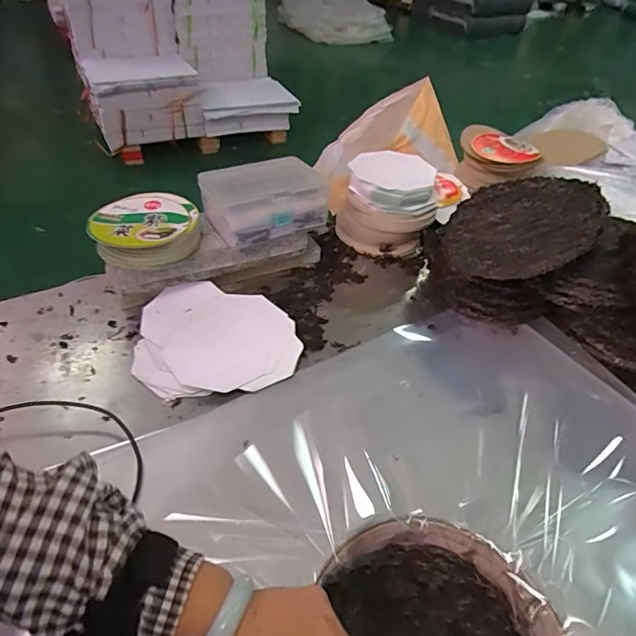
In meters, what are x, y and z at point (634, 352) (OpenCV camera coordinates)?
(0.428, 0.046, 0.649)

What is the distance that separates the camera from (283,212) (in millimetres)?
709

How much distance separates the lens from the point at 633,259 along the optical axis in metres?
0.622

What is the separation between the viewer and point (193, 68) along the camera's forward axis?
2168 mm

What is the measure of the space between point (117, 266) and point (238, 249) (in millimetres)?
170

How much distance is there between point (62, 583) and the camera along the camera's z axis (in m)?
0.310

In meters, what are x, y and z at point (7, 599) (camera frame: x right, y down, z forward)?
(-0.191, 0.173, 0.296)

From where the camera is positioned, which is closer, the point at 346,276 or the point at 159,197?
the point at 159,197

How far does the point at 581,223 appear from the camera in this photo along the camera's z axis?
625mm

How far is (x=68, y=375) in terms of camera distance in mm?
617

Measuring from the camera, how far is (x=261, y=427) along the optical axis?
574 mm

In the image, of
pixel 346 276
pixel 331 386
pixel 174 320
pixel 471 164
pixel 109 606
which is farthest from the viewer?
pixel 471 164

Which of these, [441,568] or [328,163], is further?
[328,163]

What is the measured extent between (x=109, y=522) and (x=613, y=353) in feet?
2.120

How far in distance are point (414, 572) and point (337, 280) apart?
1.551ft

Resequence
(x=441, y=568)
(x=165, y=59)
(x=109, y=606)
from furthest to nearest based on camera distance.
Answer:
(x=165, y=59) > (x=441, y=568) > (x=109, y=606)

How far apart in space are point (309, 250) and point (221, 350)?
0.851ft

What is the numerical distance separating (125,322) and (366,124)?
937mm

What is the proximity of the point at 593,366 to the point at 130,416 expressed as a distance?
2.095 ft

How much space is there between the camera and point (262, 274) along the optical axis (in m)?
0.785

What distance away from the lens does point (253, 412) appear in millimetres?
590

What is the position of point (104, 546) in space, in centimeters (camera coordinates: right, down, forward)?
(-14.4, 15.5, 32.5)
